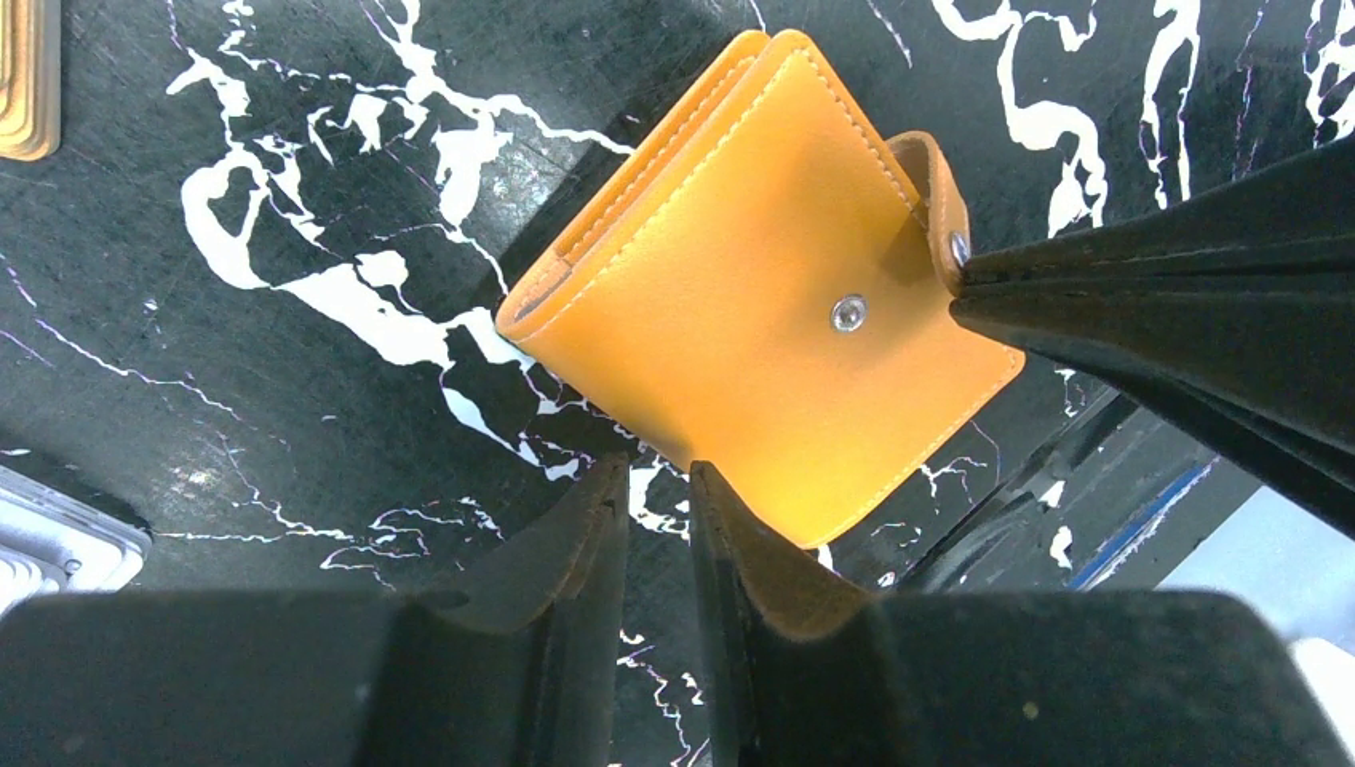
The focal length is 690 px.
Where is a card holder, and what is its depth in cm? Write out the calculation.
Position in the image: (731, 302)
Edge pixels: (660, 451), (931, 140)
Span in the image = sqrt((931 - 660)^2 + (451 - 140)^2) = 413 px
True span: about 8.2 cm
Depth = focal length * true span / span in the image = 690 * 8.2 / 413 = 13.7 cm
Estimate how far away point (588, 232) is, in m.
0.133
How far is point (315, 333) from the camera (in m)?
0.124
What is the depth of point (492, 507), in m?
0.155
